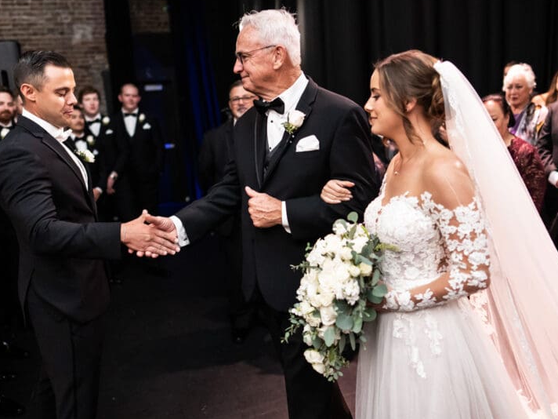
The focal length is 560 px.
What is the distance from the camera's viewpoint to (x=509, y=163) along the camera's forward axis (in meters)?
2.01

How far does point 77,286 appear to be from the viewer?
2.22 meters

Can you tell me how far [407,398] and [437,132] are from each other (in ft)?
3.34

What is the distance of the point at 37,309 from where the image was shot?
2.21m

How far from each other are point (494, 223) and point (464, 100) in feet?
1.45

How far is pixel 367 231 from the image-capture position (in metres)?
1.97

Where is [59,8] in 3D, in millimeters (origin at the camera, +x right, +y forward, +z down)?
(-3491, 8955, -3191)

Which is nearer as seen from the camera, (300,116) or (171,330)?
(300,116)

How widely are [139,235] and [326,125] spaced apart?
83cm

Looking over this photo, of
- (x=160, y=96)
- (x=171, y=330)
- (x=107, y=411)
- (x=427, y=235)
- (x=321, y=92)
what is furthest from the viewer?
(x=160, y=96)

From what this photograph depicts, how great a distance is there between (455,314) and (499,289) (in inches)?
8.6

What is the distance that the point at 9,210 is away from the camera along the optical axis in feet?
7.00

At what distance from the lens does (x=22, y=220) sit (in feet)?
6.80

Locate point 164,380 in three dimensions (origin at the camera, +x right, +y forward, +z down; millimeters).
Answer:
(-747, 3644, 1115)

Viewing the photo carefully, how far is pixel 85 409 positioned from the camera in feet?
7.44

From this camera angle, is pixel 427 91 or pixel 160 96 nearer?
pixel 427 91

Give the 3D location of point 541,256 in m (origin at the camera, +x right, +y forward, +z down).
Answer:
(0.94, 2.04, 0.17)

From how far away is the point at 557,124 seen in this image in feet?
14.1

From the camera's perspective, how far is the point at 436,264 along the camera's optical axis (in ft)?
6.30

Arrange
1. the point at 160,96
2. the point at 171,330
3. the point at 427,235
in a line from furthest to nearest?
the point at 160,96
the point at 171,330
the point at 427,235

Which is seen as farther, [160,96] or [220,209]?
[160,96]

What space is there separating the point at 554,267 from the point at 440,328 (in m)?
0.54

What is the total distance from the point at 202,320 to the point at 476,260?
3.28 m
